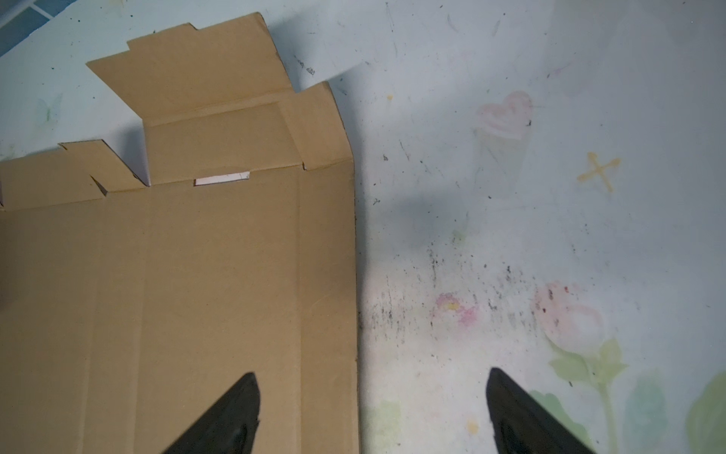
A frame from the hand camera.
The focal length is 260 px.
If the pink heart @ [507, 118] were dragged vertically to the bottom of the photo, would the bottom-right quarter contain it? yes
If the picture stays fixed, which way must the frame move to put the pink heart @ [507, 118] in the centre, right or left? right
